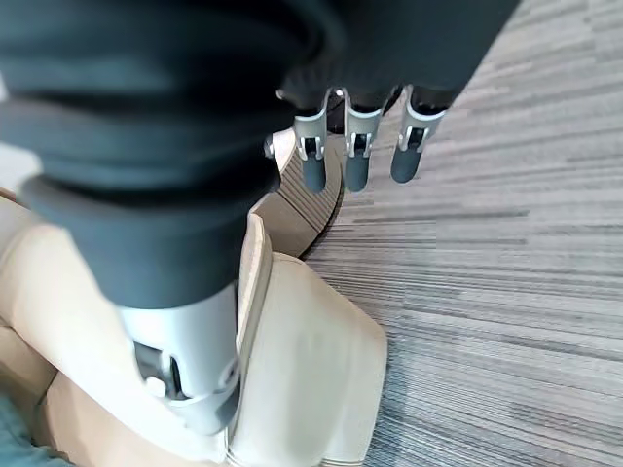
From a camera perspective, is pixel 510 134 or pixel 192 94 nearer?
pixel 192 94

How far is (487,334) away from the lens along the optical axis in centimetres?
55.4

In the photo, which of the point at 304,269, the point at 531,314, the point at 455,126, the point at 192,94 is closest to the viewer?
the point at 192,94

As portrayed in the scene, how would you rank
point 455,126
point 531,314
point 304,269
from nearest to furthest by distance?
point 304,269 < point 531,314 < point 455,126

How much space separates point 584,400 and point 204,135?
656 millimetres

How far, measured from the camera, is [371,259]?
738 mm

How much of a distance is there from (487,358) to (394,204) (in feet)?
1.295

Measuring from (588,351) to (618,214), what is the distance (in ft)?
0.839

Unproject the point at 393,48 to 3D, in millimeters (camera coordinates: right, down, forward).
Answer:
(19, -39, 60)

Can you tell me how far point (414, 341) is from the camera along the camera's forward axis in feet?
1.993

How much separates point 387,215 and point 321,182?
24.14 inches

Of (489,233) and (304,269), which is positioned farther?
(489,233)

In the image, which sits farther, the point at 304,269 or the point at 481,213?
the point at 481,213

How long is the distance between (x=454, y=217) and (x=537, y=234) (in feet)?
0.502

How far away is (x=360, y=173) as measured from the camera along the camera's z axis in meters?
0.190

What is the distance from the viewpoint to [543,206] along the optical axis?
1.980ft

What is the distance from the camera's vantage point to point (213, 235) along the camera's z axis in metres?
0.053

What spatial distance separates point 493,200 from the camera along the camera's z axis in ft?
2.153

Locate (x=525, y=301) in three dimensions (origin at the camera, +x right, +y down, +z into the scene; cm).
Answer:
(41.0, 9.6, 55.0)

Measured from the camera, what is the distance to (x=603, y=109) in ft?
2.044

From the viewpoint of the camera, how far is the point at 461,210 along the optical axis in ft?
2.235

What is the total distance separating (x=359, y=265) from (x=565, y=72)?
650 millimetres

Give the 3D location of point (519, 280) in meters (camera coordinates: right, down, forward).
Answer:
(0.413, 0.061, 0.568)
